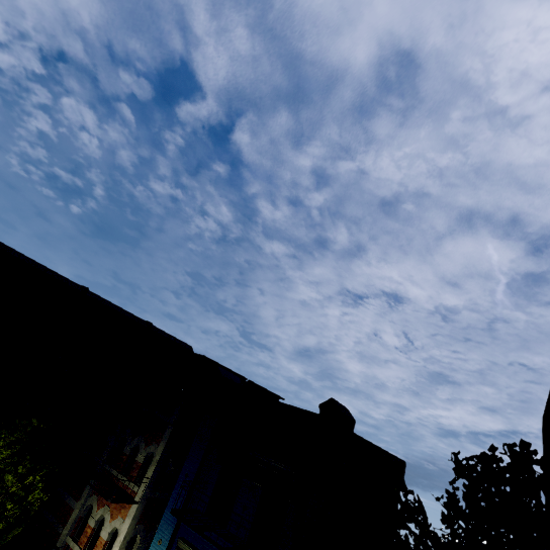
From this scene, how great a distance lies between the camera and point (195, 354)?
48.0ft

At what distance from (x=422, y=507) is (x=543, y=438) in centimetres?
1244

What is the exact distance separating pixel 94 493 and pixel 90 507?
0.50 meters

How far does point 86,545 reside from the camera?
42.7 feet

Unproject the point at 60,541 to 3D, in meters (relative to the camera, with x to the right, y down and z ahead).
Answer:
(-8.24, 10.15, 13.43)

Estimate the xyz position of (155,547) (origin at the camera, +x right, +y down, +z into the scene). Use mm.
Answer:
(-3800, 8615, 11026)

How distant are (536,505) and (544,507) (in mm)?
316

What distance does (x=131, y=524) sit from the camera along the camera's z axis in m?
12.3

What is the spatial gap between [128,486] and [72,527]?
2918mm

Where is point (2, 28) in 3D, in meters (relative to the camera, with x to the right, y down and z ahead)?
(-67.13, -61.24, 78.96)

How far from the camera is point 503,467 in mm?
4345

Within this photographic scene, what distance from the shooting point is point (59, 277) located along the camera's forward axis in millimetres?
18978

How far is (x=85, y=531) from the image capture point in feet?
43.5

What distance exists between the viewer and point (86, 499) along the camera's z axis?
1396cm

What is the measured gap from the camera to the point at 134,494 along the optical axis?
509 inches

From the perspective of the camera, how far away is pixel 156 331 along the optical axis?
23758mm

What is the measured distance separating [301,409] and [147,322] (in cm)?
1637
